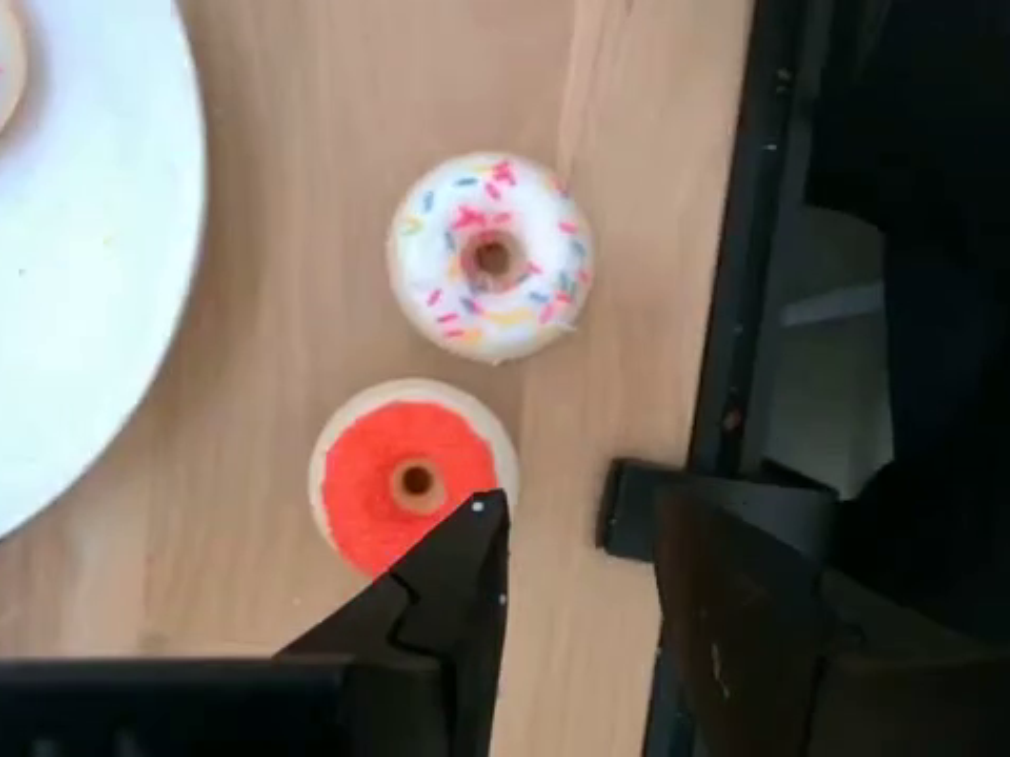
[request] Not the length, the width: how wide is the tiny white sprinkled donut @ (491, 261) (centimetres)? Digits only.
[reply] 4.9
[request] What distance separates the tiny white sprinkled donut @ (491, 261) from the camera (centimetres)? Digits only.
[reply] 16.9
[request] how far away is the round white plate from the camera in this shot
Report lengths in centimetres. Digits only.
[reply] 16.3
